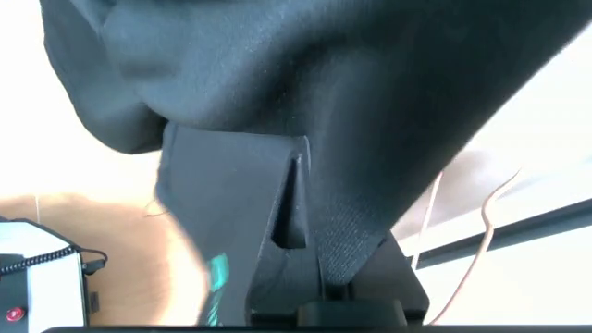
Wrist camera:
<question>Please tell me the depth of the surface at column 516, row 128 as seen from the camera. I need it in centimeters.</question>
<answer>48.8</answer>
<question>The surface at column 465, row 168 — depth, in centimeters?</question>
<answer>57.3</answer>
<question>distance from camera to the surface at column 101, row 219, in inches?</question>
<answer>40.3</answer>
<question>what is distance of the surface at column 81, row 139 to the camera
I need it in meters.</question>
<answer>1.082</answer>
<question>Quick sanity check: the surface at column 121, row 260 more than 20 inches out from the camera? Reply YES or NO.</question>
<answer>YES</answer>
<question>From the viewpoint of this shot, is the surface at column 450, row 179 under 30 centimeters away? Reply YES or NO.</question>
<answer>NO</answer>
